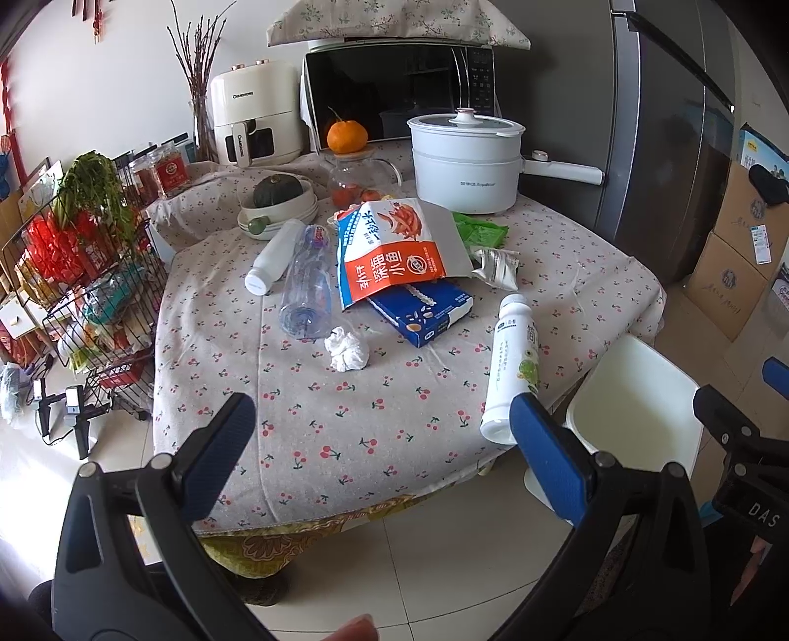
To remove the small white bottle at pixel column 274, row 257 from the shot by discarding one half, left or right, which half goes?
Left
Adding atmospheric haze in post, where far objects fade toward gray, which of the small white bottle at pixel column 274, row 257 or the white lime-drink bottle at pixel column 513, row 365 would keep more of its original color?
The white lime-drink bottle
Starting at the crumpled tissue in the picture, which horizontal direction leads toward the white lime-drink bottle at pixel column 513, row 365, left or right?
Right
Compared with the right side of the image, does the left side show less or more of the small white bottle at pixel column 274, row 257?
More
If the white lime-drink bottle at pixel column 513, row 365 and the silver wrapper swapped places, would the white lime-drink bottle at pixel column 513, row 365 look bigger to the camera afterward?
No
